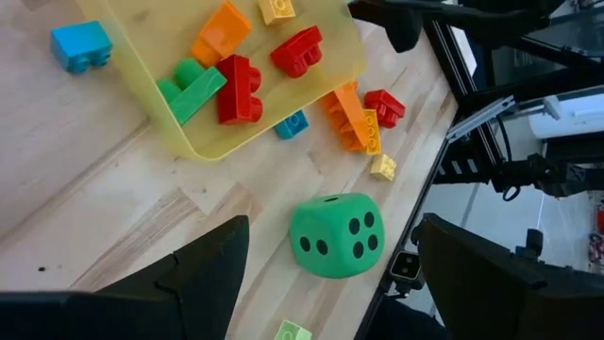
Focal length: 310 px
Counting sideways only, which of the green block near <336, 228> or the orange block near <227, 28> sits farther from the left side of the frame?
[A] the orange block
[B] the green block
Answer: B
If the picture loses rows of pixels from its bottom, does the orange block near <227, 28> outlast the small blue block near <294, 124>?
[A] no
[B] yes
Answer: B
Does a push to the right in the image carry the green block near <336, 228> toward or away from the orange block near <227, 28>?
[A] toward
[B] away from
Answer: B
